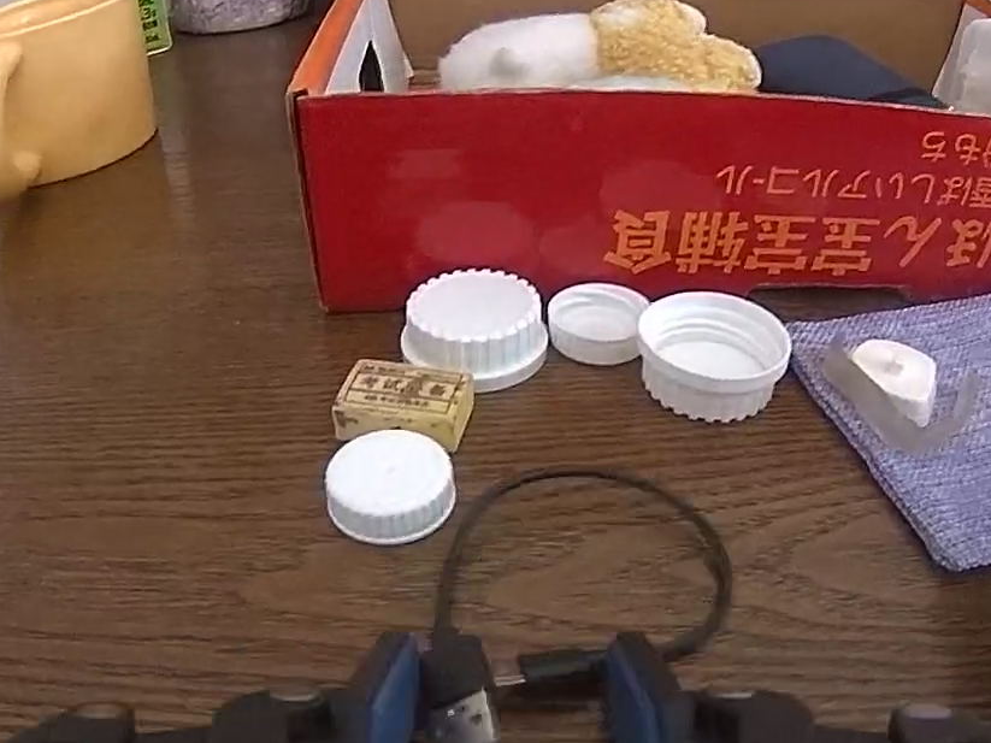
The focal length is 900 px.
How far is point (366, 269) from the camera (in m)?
0.261
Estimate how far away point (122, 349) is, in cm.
26.0
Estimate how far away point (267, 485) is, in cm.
21.5
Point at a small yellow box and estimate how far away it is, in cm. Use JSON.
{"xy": [383, 394], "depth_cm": 22.1}
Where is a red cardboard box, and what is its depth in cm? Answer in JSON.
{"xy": [664, 193], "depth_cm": 24.7}
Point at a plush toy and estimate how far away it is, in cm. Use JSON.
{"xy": [650, 40], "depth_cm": 33.7}
